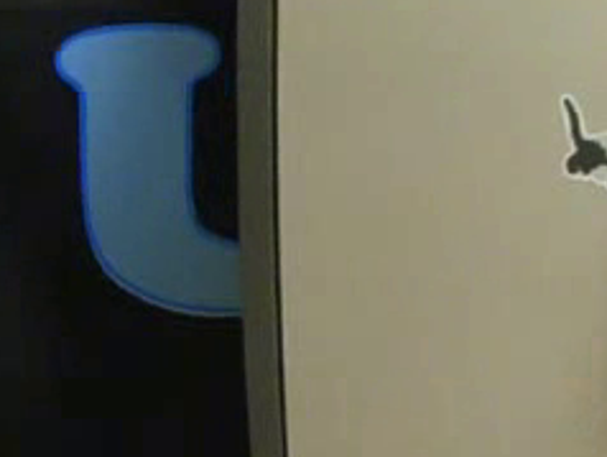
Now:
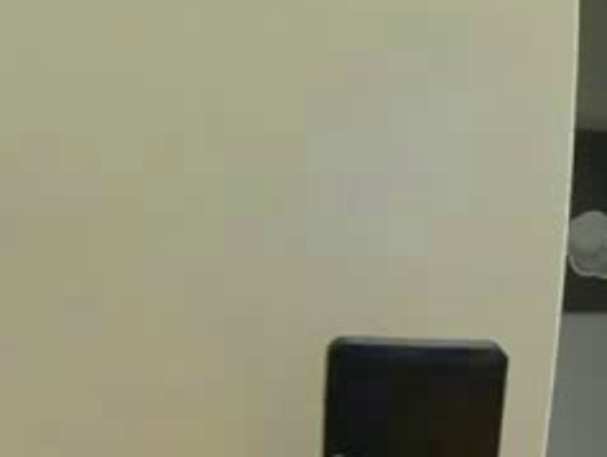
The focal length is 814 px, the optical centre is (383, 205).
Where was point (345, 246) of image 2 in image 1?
out of view
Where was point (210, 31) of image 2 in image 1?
out of view
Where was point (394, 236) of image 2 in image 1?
out of view
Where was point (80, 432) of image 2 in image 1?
out of view
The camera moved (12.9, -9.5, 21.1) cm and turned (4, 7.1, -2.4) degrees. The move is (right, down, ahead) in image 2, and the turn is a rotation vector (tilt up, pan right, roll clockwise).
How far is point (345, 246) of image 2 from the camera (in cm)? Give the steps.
Same point in image 1: out of view, so can't triangulate
Estimated depth ≈ 15.9 cm
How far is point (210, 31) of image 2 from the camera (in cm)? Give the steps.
Same point in image 1: out of view, so can't triangulate
Estimated depth ≈ 15.5 cm
